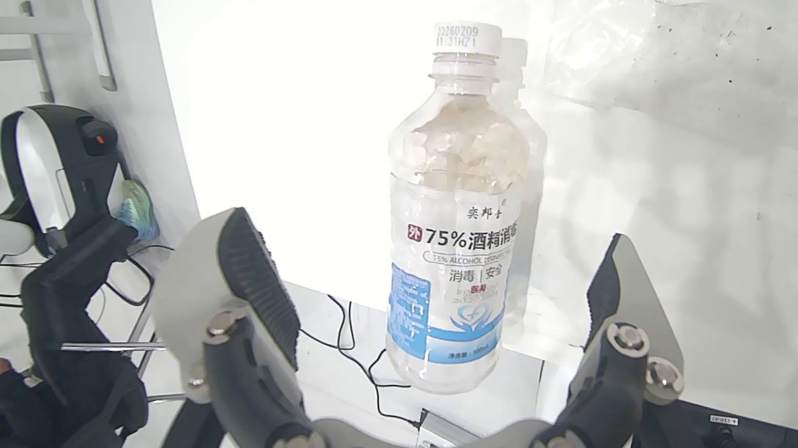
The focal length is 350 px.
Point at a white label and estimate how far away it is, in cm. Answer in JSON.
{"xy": [453, 241], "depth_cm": 15.2}
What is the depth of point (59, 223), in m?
1.248
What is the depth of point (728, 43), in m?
0.134
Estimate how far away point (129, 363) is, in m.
1.188
